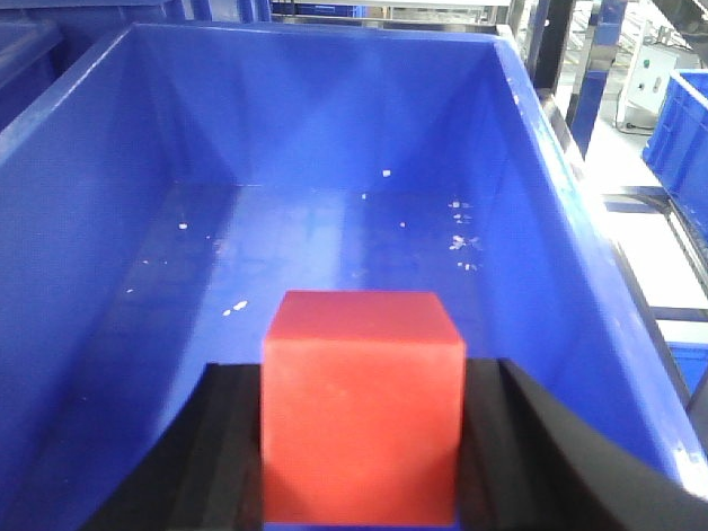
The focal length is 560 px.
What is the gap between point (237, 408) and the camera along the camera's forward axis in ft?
0.318

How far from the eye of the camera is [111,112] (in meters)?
0.460

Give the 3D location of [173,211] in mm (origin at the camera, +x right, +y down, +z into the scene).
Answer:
(-182, -55, 565)

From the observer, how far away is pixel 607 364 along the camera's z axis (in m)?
0.248

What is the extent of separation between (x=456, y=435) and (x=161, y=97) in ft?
1.717

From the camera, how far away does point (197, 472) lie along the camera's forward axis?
7.9 cm

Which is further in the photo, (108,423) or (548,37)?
(548,37)

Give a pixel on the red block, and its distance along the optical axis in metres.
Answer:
(362, 409), 0.097 metres

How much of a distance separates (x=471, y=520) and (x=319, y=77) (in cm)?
49.0

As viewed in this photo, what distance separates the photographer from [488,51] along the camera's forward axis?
50.7cm

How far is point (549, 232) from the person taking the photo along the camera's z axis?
0.328 meters

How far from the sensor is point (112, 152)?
464 millimetres

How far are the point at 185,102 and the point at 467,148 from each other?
11.10 inches

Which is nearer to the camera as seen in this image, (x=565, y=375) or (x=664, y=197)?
(x=565, y=375)

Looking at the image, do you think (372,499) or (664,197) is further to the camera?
(664,197)

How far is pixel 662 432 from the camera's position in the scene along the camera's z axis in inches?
8.30

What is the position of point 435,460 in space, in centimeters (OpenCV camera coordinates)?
(1.4, 3.4, 10.0)

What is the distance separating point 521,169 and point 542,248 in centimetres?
7.7
